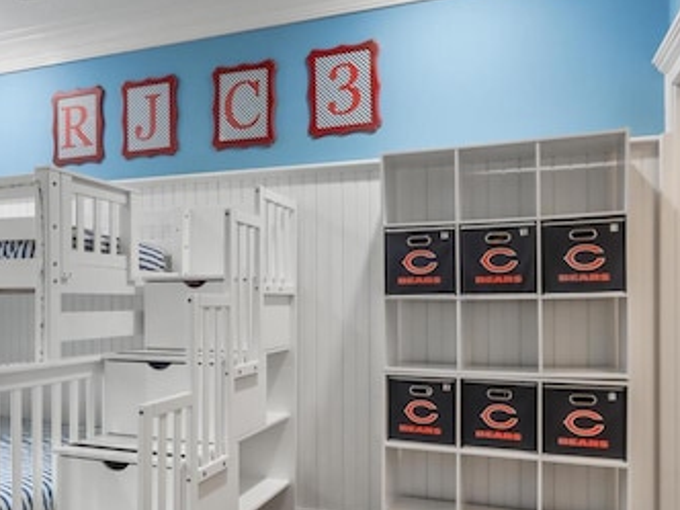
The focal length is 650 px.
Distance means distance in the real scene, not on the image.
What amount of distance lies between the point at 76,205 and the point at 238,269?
652 mm

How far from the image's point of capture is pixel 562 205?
2.85 meters

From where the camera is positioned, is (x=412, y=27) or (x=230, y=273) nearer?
(x=230, y=273)

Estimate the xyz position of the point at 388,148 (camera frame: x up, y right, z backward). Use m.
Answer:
(0.48, 0.21, -3.12)

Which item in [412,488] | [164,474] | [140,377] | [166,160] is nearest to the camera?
[164,474]

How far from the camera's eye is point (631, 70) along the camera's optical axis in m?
2.91

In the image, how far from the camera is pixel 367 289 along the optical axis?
304cm

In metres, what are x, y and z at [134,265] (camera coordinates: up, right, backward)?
(-0.04, -0.89, -2.70)

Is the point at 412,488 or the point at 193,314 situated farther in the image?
the point at 412,488

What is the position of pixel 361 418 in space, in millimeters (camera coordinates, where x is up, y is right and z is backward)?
(-766, 92, -2998)

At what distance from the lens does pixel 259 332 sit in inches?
105

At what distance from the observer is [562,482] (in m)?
2.77

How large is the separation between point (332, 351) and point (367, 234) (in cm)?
57

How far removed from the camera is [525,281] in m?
2.56

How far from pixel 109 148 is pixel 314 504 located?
7.19 feet

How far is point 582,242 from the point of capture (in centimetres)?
253

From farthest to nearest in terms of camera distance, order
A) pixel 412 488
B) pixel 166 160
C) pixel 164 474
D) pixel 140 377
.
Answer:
pixel 166 160 → pixel 412 488 → pixel 140 377 → pixel 164 474

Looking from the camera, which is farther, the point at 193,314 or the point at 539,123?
the point at 539,123

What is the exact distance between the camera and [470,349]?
9.44ft

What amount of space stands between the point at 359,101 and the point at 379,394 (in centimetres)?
137

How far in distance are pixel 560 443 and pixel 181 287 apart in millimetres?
1602

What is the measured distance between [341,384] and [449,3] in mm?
1788

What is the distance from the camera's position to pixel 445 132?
3.07m
